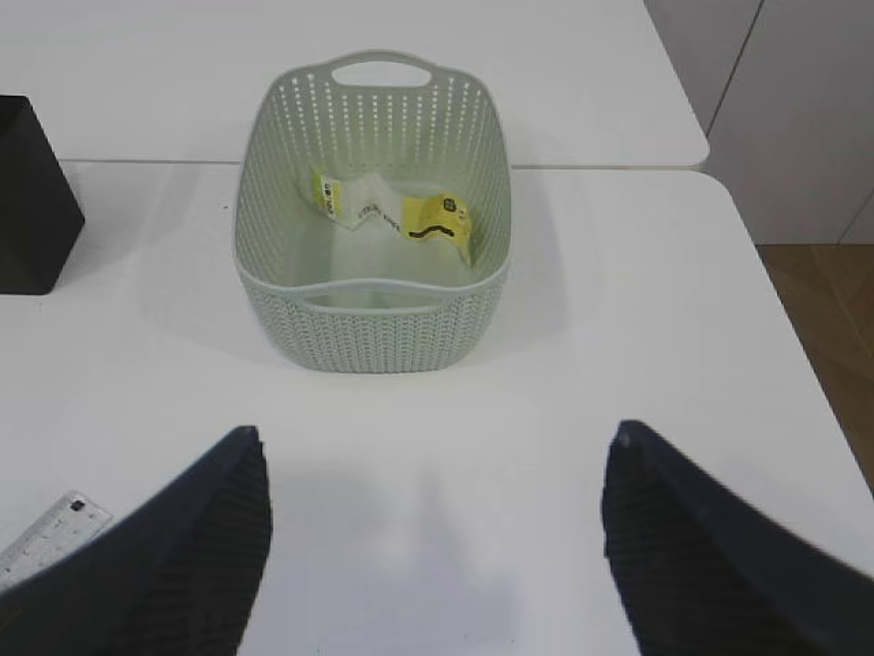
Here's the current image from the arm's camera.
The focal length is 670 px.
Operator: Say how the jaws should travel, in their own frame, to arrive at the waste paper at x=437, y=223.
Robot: Move 0.9 cm right, 7.3 cm down and 35.6 cm forward.
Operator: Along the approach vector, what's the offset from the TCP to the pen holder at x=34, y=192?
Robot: Around 31.5 cm forward.
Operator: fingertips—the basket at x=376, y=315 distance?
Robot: 23.0 cm away.
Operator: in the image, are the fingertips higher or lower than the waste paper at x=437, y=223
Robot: In the image, the fingertips appear lower than the waste paper at x=437, y=223.
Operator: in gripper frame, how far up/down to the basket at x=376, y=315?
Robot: The up/down offset of the basket at x=376, y=315 from the tool axis, in the gripper's own frame, is 7.7 cm down.
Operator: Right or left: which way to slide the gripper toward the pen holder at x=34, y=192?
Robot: It's left for the pen holder at x=34, y=192.
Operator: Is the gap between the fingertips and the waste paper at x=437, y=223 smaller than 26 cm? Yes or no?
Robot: No
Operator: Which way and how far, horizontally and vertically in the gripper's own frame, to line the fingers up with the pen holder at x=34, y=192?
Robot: The in-plane displacement from the gripper axis to the pen holder at x=34, y=192 amounts to 24.0 cm left and 3.7 cm down.
